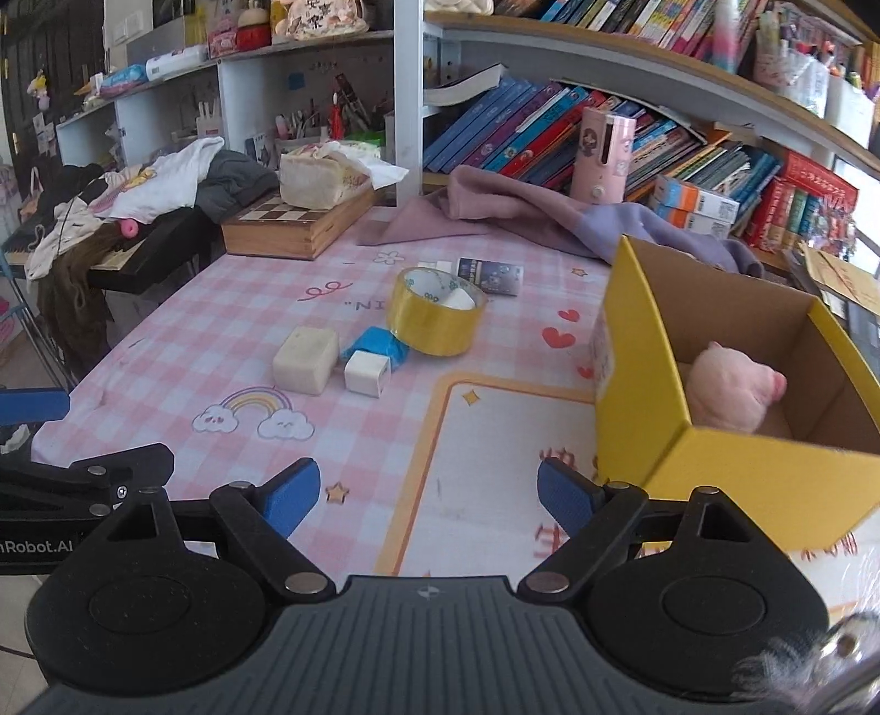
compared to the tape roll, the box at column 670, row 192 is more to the right in this shot.
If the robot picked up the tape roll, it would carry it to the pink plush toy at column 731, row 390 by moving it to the right in the frame.
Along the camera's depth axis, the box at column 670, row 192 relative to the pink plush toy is farther.
